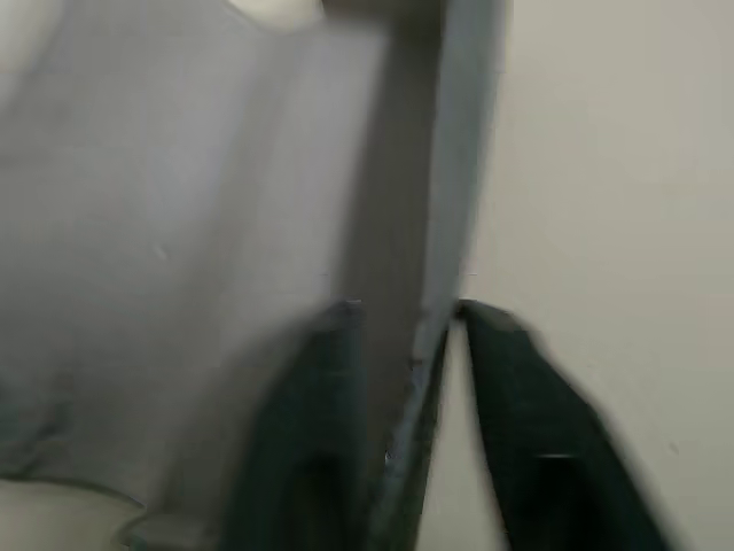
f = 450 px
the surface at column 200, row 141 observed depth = 5 in
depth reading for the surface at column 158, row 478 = 4 in
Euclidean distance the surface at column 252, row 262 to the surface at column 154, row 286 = 1 in
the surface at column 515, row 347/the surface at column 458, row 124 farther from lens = the surface at column 458, row 124
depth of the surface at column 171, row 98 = 5 in
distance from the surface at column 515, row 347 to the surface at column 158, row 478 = 3 in
